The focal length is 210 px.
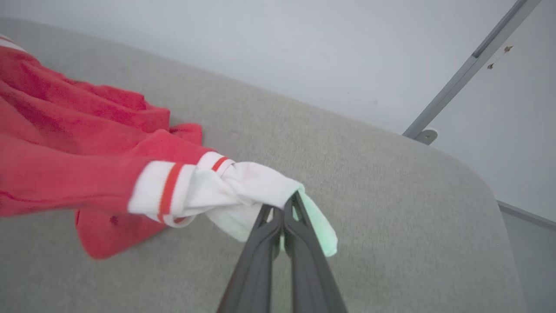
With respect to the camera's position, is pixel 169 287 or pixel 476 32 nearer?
pixel 169 287

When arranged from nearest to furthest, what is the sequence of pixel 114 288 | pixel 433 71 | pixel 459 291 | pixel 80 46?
pixel 114 288, pixel 459 291, pixel 80 46, pixel 433 71

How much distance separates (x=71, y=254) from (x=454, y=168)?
49.0 cm

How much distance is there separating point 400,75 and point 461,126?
0.22m

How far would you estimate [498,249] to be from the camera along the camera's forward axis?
270 millimetres

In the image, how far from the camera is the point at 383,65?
16.85 inches

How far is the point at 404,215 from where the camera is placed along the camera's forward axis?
26.0cm

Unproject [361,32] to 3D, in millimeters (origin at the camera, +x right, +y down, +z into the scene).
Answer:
(156, -227, 392)

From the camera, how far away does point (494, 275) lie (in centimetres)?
24.8

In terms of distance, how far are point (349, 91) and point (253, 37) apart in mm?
237

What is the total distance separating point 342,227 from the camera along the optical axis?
233 mm

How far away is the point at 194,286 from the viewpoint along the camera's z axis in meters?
0.19

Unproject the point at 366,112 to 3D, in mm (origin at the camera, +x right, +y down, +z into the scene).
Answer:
(214, -104, 515)

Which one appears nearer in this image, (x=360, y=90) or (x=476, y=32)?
(x=476, y=32)

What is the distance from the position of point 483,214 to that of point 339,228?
0.23m

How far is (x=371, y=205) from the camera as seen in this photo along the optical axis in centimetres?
25.6

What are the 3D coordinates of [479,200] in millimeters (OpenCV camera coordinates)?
(299, 66, 309)

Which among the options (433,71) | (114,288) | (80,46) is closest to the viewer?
(114,288)

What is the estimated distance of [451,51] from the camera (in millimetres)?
380

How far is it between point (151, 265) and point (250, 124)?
188 mm

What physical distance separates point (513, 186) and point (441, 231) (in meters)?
0.58

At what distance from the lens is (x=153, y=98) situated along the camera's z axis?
0.940 ft

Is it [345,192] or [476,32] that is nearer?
[345,192]
